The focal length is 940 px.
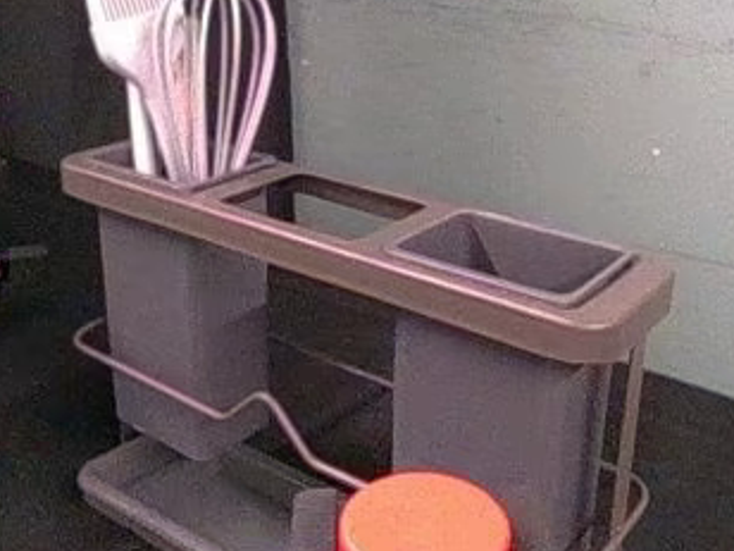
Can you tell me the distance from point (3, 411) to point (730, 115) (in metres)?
0.602

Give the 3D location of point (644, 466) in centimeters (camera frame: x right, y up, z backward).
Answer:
(13.7, -9.3, -47.6)

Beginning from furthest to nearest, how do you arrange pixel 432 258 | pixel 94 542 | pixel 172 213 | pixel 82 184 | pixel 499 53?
pixel 499 53, pixel 94 542, pixel 82 184, pixel 172 213, pixel 432 258

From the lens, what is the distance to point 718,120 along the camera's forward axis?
0.783m

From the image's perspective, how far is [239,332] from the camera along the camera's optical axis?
1.276 feet

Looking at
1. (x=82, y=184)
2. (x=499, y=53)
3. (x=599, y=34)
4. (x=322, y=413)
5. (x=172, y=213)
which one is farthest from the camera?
(x=499, y=53)

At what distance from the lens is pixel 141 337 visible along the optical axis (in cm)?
39.2

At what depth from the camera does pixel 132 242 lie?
37.6 cm

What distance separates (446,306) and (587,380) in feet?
0.157

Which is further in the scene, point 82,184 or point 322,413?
point 322,413

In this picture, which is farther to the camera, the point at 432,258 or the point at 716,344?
the point at 716,344

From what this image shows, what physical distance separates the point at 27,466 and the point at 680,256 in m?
0.600

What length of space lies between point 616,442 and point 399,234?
9.45 inches

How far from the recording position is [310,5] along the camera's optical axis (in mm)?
1009

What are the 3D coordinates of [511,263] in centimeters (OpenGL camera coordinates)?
(4.9, 0.5, -32.0)

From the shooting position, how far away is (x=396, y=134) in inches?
39.14

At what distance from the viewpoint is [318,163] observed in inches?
42.36

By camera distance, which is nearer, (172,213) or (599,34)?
(172,213)

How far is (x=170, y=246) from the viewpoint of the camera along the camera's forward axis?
0.363 meters

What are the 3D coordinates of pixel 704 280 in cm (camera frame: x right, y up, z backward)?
(29.9, -0.3, -84.0)

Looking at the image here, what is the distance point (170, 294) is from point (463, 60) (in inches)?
23.99

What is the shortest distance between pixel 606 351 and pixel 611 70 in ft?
2.042

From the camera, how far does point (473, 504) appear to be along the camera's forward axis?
145 mm
